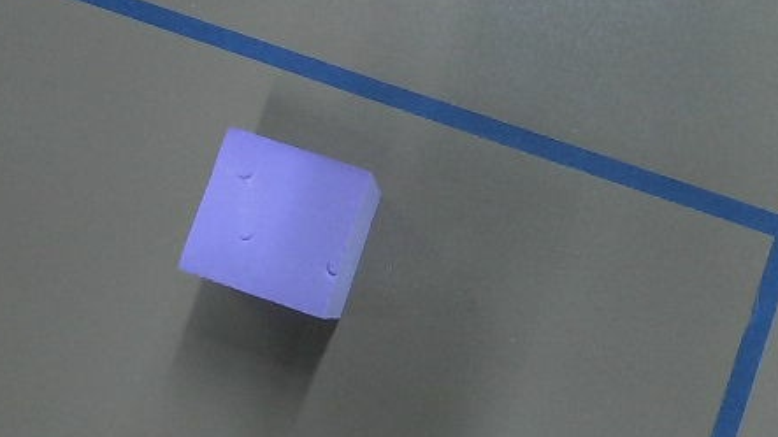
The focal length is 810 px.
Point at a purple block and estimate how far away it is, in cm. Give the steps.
Location: (285, 213)
Opposite edges: (258, 295), (306, 152)
Size in the image = √((306 − 258)² + (295 − 152)²) = 151 px
Real size ≈ 5.9 cm
Distance = focal length × real size ÷ size in the image = 810 × 5.9 ÷ 151 = 31.6 cm
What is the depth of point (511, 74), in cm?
37.7
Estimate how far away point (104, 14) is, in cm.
39.7
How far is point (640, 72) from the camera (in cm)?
37.3
